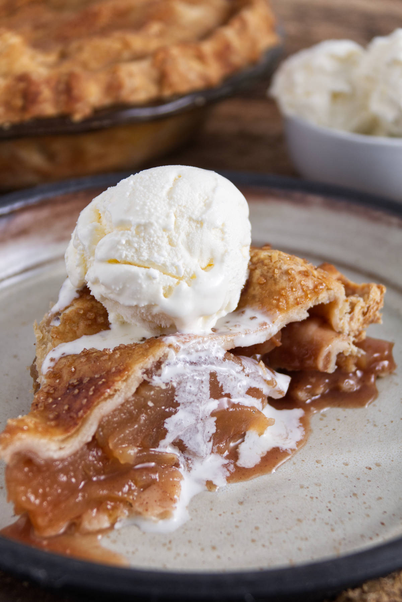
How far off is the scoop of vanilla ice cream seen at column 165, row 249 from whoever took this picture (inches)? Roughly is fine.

11 inches

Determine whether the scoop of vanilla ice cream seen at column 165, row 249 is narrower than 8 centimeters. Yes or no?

Yes

